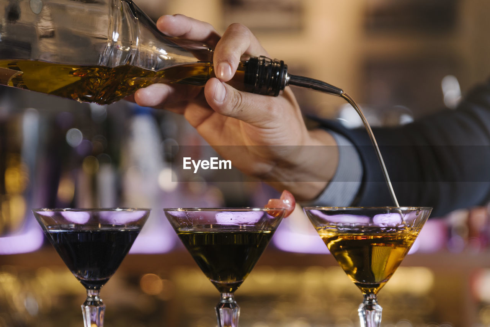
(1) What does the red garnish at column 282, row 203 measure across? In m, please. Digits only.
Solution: 0.022
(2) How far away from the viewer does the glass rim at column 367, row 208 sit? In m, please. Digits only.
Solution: 0.530
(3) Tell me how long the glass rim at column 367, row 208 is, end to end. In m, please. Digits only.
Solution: 0.095
